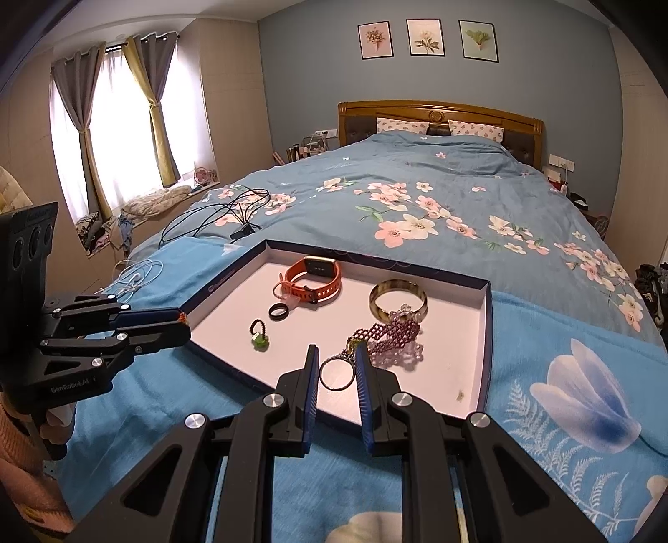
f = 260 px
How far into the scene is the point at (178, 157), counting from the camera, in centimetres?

198.4 centimetres

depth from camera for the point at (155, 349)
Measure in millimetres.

130 millimetres

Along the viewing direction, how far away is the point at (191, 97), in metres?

1.688 metres

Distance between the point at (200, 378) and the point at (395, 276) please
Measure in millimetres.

235 millimetres

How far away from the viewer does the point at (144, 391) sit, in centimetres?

19.4 centimetres

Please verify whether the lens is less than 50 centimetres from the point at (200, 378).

yes

